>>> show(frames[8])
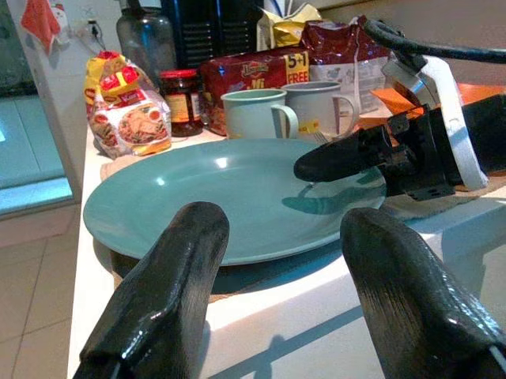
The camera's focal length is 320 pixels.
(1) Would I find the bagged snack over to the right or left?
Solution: Left
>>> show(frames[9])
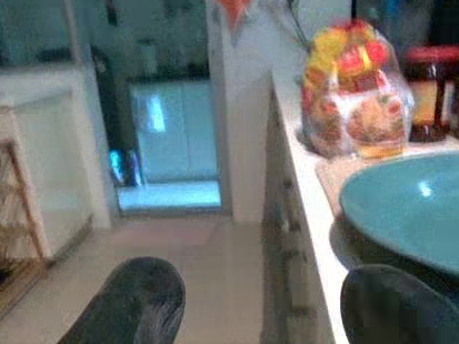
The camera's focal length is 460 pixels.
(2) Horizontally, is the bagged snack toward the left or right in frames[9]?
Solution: Right
